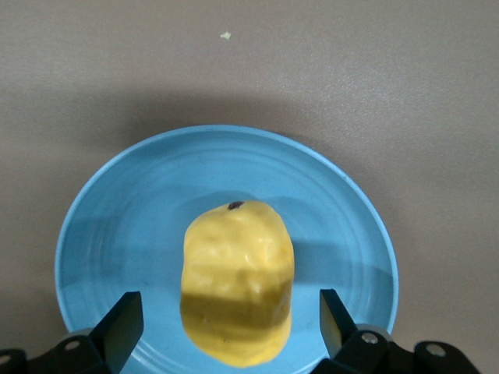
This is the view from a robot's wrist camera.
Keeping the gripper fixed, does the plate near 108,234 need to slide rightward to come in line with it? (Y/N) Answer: Y.
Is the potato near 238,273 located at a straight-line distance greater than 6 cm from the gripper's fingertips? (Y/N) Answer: N.
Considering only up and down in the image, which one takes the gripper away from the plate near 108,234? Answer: Down.
